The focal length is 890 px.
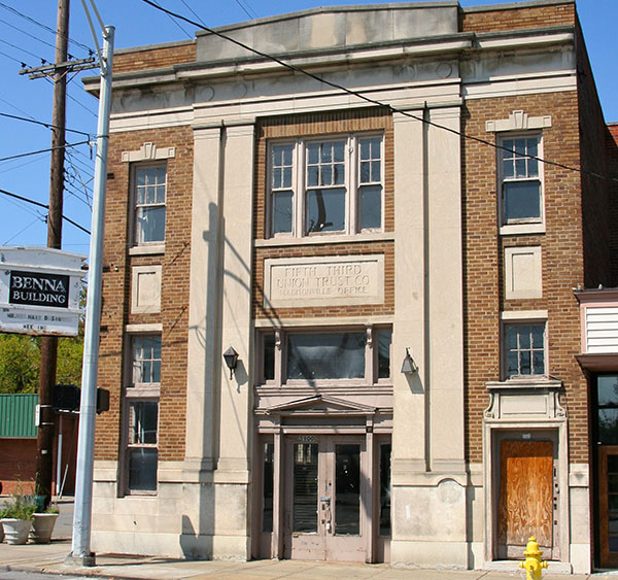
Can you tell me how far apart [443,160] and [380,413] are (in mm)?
4609

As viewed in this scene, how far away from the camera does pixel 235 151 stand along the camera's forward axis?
17.0m

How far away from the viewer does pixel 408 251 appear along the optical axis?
15578 millimetres

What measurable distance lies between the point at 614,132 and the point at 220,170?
10350mm

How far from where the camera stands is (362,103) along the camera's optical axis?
16.2 m

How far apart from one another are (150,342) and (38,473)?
4295 millimetres

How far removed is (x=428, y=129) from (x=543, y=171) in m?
2.15

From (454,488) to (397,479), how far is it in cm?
98

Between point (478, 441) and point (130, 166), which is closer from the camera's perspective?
point (478, 441)

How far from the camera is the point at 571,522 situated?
14.1 meters

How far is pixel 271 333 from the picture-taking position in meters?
16.5

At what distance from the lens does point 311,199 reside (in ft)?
54.2

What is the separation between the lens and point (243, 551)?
1562 centimetres

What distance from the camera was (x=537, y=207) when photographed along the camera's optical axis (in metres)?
15.3

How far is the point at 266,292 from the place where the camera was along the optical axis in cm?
1641

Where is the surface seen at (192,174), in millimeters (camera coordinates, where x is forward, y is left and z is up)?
(17188, 2267, 2237)

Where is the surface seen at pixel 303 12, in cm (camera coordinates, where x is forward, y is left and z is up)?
(1675, 11, 524)

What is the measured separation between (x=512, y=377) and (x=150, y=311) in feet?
22.9

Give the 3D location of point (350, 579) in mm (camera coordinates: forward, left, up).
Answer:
(13594, -640, -4440)
